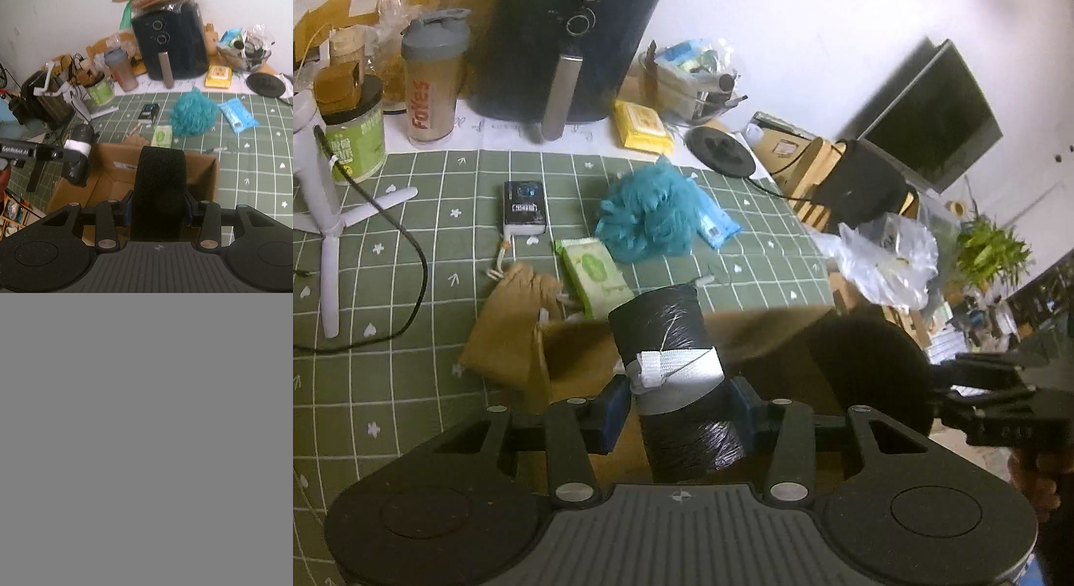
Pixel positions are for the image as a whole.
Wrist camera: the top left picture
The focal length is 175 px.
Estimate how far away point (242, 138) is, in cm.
43.0
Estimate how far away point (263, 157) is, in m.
0.384
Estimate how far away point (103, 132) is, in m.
0.589
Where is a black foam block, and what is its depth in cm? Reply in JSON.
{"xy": [161, 191], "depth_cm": 12.1}
